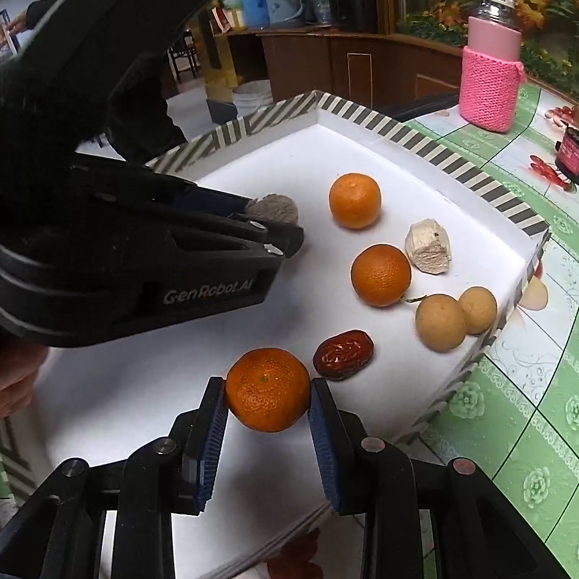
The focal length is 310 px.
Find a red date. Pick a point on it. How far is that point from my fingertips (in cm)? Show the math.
Where the fingertips would meet: pixel (268, 392), depth ≈ 12.9 cm
Red date: pixel (341, 354), depth ≈ 13.3 cm
Forward = object depth - fingertip depth = 13.3 - 12.9 = 0.4 cm
Right of the fingertips ≈ 3.2 cm
Down from the fingertips ≈ -1.5 cm
Straight-line distance = √(forward² + right² + down²) = √(0.4² + 3.2² + (-1.5)²) = 3.6 cm
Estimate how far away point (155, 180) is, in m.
0.134
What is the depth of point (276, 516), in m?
0.110
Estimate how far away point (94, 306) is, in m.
0.054
